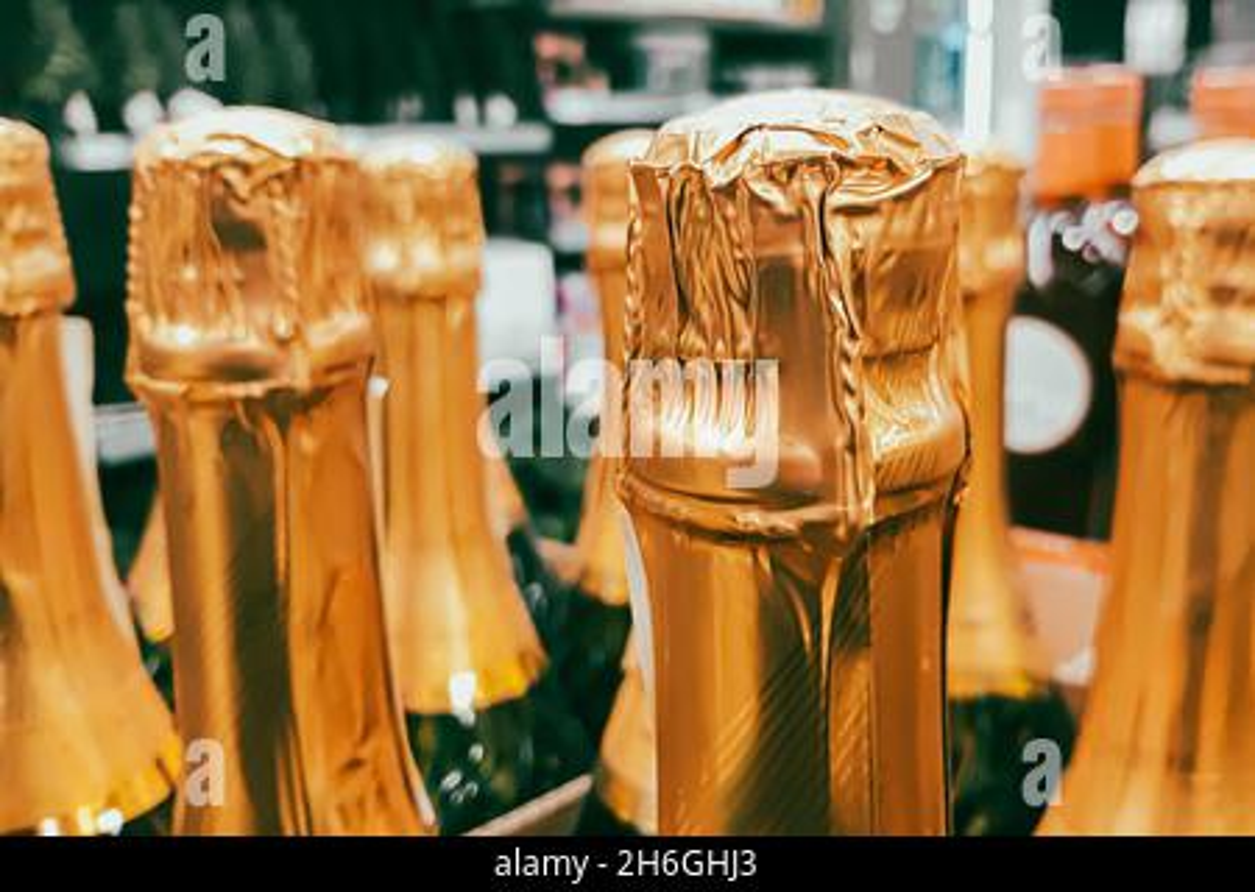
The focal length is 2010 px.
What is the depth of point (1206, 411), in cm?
30.3
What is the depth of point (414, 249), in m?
0.38
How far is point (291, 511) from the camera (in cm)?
31.0
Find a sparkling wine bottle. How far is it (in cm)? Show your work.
Position in the image: (269, 478)
Endpoints: (230, 110), (302, 834)
Span in the image = sqrt((302 - 230)^2 + (834 - 110)^2) = 728 px
True span: about 11.1 cm
Distance = focal length * true span / span in the image = 2010 * 11.1 / 728 = 30.6 cm
